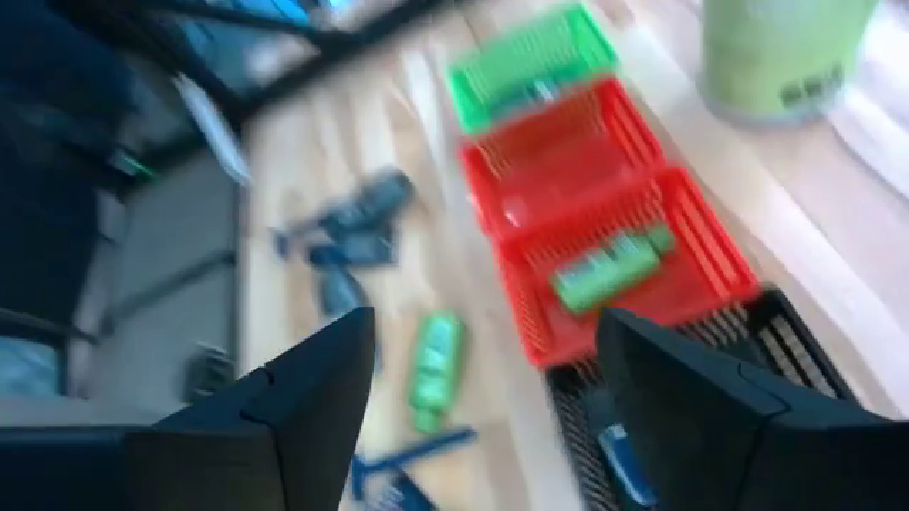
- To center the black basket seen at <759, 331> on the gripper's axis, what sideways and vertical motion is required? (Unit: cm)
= right 19.2, then down 9.9
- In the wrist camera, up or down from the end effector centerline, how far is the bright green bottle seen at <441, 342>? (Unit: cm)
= down 15.2
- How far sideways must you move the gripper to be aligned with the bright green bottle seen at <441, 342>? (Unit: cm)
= left 2.0
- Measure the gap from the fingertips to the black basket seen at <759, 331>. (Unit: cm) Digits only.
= 27.5
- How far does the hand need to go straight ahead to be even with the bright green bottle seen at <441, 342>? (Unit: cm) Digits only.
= 24.5
